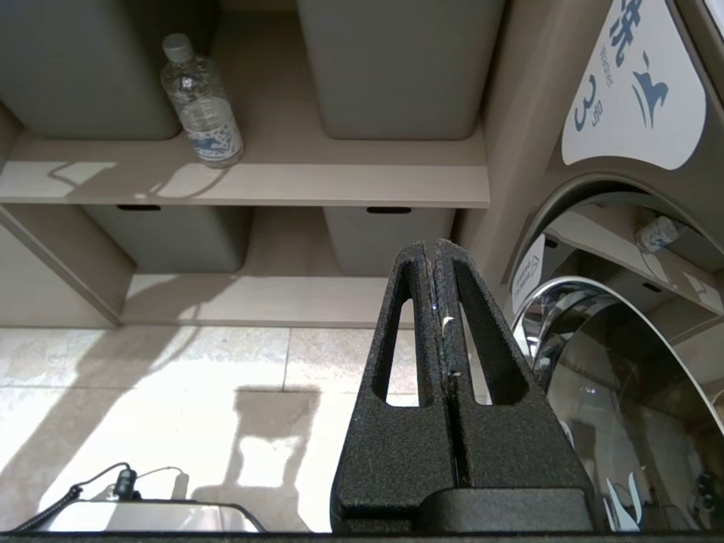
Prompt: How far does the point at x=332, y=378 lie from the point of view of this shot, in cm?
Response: 104.2

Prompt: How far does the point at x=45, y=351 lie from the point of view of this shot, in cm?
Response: 110.1

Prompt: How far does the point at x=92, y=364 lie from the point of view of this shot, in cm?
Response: 107.9

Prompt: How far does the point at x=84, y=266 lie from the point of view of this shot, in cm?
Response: 95.9

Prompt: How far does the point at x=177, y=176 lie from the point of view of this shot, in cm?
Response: 74.2

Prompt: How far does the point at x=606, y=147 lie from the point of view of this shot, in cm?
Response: 29.7

